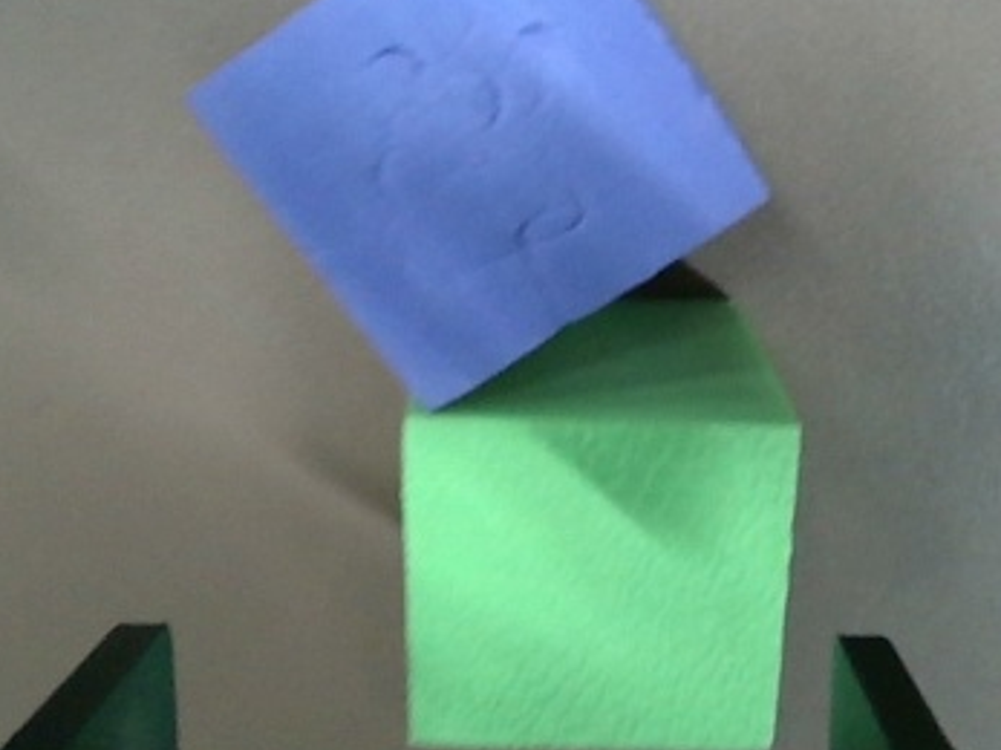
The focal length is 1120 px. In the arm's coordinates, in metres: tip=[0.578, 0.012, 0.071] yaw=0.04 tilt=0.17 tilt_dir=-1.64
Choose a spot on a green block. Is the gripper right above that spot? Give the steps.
Green block: at (601, 563)
Going straight down, the gripper lands at: (512, 627)
Error right in the image ~ 0.014 m
Error up in the image ~ 0.011 m
Image right, in the arm's axes = (cos(yaw), sin(yaw)) = (cos(0.04), sin(0.04)) = (0.999, 0.040)
Image up, in the arm's axes = (-sin(yaw), cos(yaw)) = (-0.040, 0.999)
Move = error right * image right + error up * image up = 0.014 * (0.999, 0.040) + 0.011 * (-0.040, 0.999) = (0.014, 0.012) m
Goal = tip + move = (0.578, 0.012) + (0.014, 0.012) = (0.592, 0.024) m
Length of the move = sqrt(0.014**2 + 0.012**2) = 0.018 m
Lined up (within 0.02 m)? 0.018 < 0.02, so yes
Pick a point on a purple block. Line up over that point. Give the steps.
Purple block: at (480, 131)
Going straight down, the gripper lands at: (512, 627)
Error right in the image ~ -0.002 m
Error up in the image ~ 0.080 m
Image right, in the arm's axes = (cos(yaw), sin(yaw)) = (cos(0.04), sin(0.04)) = (0.999, 0.040)
Image up, in the arm's axes = (-sin(yaw), cos(yaw)) = (-0.040, 0.999)
Move = error right * image right + error up * image up = -0.002 * (0.999, 0.040) + 0.080 * (-0.040, 0.999) = (-0.005, 0.080) m
Goal = tip + move = (0.578, 0.012) + (-0.005, 0.080) = (0.573, 0.092) m
Length of the move = sqrt((-0.005)**2 + 0.080**2) = 0.080 m
Lined up before moving (within 0.02 m)? 0.080 >= 0.02, so no
